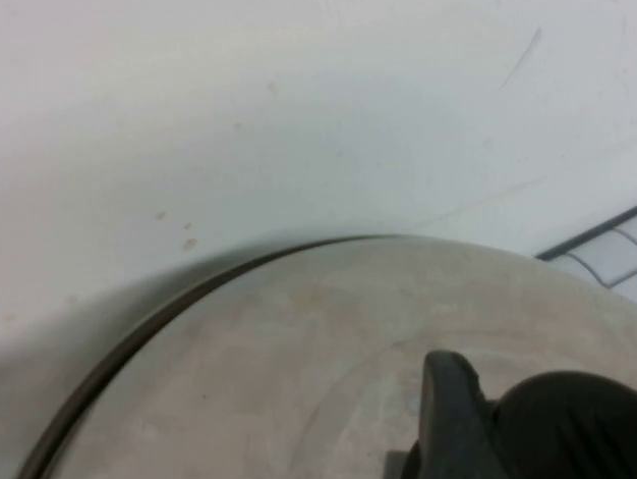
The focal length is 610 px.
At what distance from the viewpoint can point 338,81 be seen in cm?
20.3

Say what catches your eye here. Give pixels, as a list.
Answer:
- knob (574, 426)

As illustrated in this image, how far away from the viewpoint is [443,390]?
95 mm

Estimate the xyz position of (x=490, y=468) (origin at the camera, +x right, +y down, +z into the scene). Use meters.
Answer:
(0.021, 0.028, 0.074)

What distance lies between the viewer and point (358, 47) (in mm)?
200

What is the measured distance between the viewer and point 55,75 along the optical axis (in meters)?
0.155

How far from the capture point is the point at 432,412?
89mm

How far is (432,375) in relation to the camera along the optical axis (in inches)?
4.02

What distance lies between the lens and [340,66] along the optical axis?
0.201 metres

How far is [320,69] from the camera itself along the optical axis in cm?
19.8
